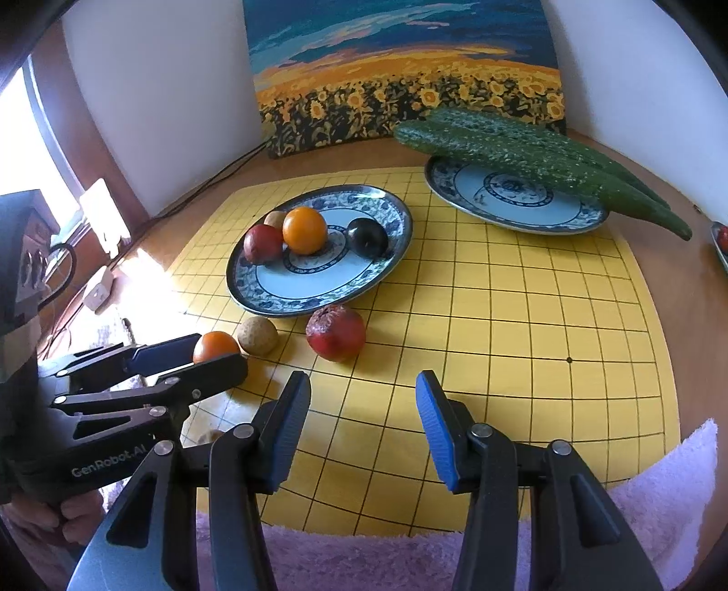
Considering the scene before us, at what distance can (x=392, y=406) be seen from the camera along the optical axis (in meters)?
0.130

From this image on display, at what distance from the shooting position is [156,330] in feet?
0.675

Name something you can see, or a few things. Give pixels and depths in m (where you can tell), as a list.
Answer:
- wrinkled red fruit (335,333): 0.132 m
- sunflower painting (409,77): 0.300 m
- purple fluffy cloth (637,522)
- blue-patterned plate (391,254): 0.181 m
- tan round fruit (258,335): 0.151 m

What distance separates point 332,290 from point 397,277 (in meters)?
0.043

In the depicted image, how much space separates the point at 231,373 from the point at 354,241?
0.110 metres

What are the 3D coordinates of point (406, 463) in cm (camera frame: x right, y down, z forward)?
(1.9, 7.2, 11.1)

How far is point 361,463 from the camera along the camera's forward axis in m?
0.115

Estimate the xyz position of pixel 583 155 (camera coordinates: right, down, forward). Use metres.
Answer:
(0.187, -0.128, 0.159)

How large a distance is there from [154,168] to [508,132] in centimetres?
59.2

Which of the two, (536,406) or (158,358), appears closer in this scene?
(536,406)

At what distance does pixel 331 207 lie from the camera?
0.243 metres

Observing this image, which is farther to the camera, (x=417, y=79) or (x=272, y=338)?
(x=417, y=79)

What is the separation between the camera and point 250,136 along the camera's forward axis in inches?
17.34

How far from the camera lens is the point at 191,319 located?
0.662 feet

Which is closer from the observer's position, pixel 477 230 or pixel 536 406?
pixel 536 406

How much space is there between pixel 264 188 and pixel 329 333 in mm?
279

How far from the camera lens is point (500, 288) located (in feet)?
0.517

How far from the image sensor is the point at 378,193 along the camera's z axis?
225 millimetres
